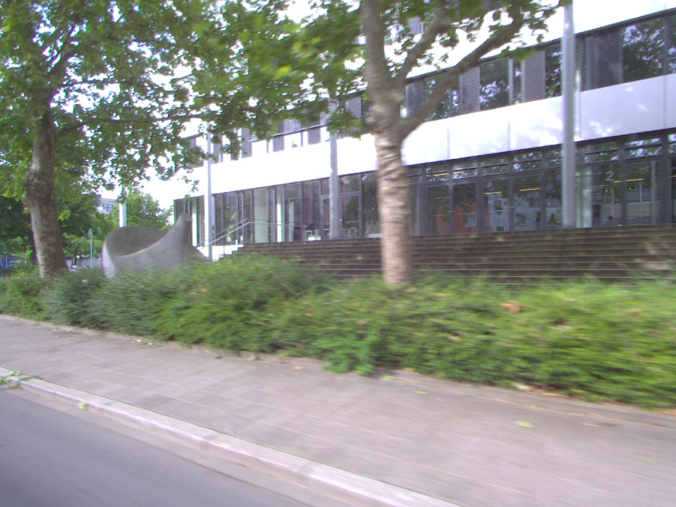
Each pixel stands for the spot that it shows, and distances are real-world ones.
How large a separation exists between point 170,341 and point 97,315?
2374 millimetres

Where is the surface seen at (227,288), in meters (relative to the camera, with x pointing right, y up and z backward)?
(-1.74, -0.53, -6.82)

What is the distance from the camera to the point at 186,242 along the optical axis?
10089 mm

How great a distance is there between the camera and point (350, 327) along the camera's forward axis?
511 centimetres

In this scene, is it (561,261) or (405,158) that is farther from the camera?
(561,261)

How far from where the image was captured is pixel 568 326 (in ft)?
13.9

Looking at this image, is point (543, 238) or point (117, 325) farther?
point (543, 238)

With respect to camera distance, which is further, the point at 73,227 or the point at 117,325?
the point at 73,227

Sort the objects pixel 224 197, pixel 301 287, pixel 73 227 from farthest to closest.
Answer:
1. pixel 73 227
2. pixel 224 197
3. pixel 301 287

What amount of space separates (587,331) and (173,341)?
610 centimetres

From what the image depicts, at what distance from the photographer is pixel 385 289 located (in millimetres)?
5387

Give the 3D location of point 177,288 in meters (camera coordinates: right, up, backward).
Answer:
(-2.85, -0.61, -7.74)

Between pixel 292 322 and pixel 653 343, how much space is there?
4120 millimetres

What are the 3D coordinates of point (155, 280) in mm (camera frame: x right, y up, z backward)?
(-3291, -480, -7904)

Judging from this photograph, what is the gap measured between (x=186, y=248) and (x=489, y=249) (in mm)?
7991

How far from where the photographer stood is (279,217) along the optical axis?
24.7 meters

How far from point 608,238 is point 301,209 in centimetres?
2003

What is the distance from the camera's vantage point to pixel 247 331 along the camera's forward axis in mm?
6128

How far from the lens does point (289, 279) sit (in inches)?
292

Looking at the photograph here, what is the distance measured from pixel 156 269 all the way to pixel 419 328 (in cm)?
568

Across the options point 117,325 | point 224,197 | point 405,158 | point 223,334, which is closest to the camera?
point 405,158

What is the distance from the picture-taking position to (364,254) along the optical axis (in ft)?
45.2

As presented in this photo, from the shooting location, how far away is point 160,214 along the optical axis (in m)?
51.2
